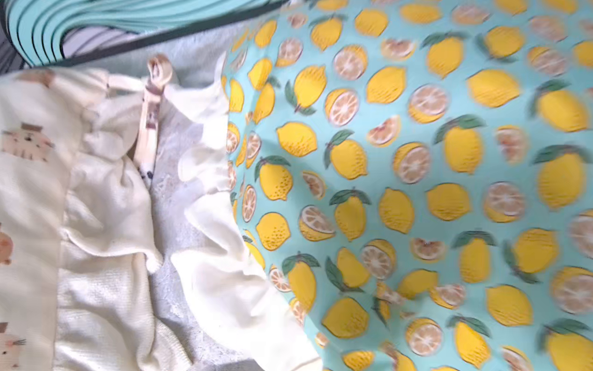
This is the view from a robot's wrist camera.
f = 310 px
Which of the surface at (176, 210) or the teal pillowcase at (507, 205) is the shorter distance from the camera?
the teal pillowcase at (507, 205)
